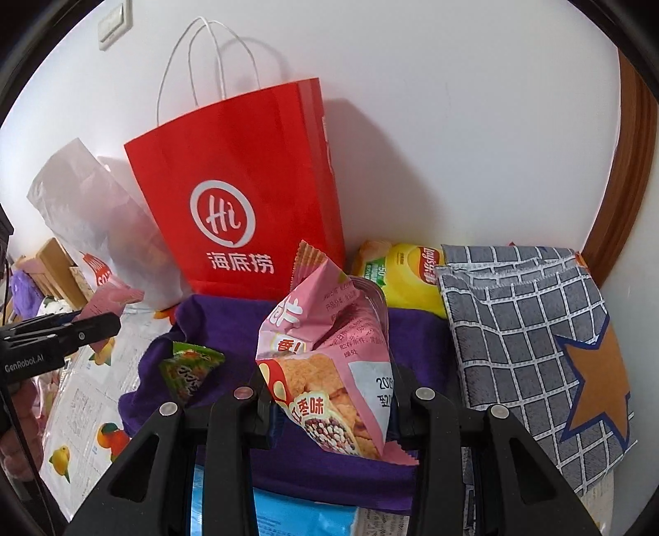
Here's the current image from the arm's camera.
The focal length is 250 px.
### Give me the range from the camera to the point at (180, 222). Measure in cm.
I'd estimate 25.9 cm.

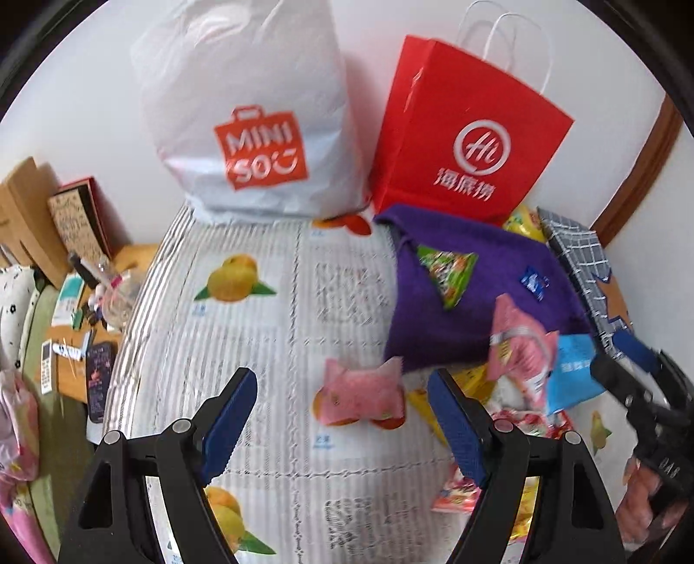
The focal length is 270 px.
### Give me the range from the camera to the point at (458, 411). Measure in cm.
I'd estimate 8.3 cm.

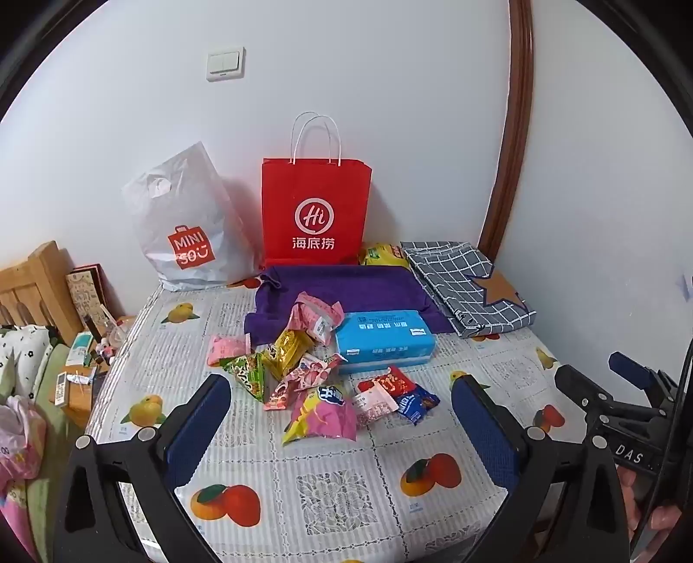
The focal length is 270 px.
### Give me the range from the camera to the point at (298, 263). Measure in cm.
I'd estimate 61.9 cm.

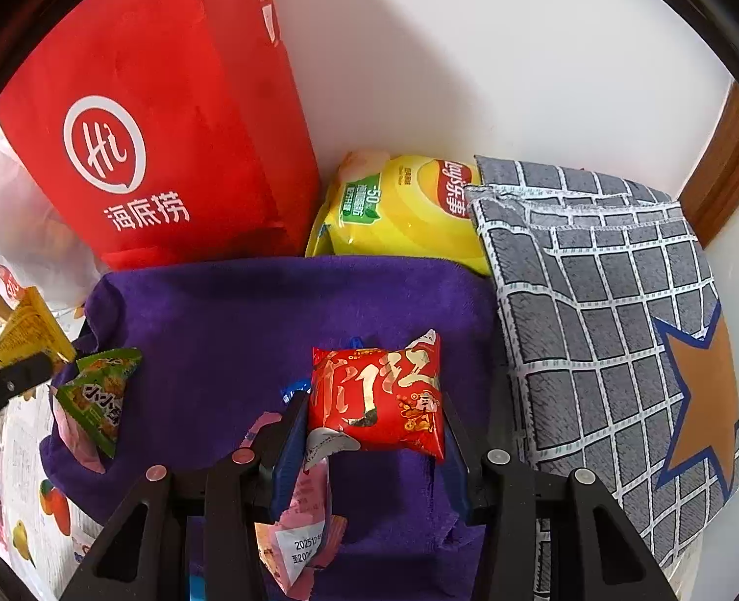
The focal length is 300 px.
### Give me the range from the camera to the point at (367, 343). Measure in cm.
I'd estimate 19.0 cm.

